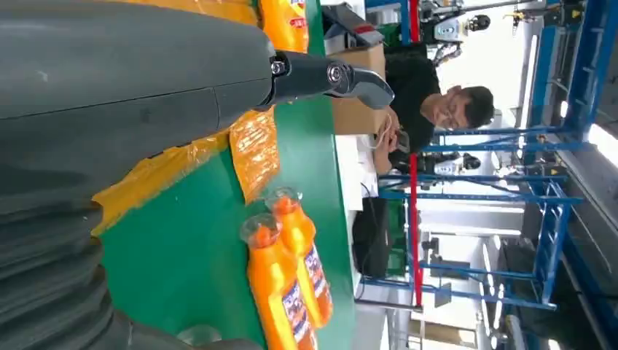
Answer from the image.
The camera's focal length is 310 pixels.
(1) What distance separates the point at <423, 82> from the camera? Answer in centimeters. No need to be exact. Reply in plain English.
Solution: The point at <423, 82> appears at a camera distance of 137cm.
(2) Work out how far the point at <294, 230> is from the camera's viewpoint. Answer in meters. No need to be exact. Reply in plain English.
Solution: In this image, the depth of the point at <294, 230> is roughly 0.50m.
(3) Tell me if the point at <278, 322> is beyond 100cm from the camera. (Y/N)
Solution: N.
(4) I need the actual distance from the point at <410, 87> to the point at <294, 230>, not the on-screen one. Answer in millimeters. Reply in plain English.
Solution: The point at <410, 87> and the point at <294, 230> sit about 1095mm from each other.
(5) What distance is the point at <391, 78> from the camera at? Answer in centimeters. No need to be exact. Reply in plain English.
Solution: Relative to the camera, the point at <391, 78> sits at a depth of 139cm.
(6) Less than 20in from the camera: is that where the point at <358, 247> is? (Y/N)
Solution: N.
